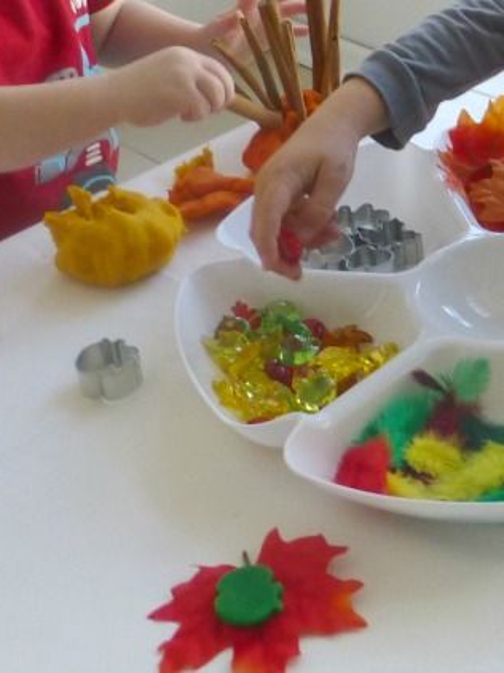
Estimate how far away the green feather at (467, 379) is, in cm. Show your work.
Opposite edges: (443, 379), (490, 379)
Physical span parallel to the image plane ≈ 2.6 cm
Apparent span = 490 - 443 = 47 px
Focal length ≈ 970 px
Depth = focal length · physical span / apparent span = 970 · 2.6 / 47 = 53.7 cm
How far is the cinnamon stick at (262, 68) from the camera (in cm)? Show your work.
Opposite edges: (245, 16), (279, 111)
Physical span parallel to the image plane ≈ 7.6 cm
Apparent span = √((279 - 245)² + (111 - 16)²) = 101 px
Depth = focal length · physical span / apparent span = 970 · 7.6 / 101 = 73.0 cm
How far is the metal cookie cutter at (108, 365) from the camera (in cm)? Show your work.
Opposite edges: (75, 369), (142, 369)
Physical span parallel to the image plane ≈ 3.9 cm
Apparent span = 142 - 75 = 67 px
Depth = focal length · physical span / apparent span = 970 · 3.9 / 67 = 56.5 cm
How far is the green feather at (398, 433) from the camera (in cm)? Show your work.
Opposite edges: (436, 395), (391, 462)
Physical span parallel to the image plane ≈ 4.3 cm
Apparent span = √((436 - 391)² + (462 - 395)²) = 81 px
Depth = focal length · physical span / apparent span = 970 · 4.3 / 81 = 51.5 cm
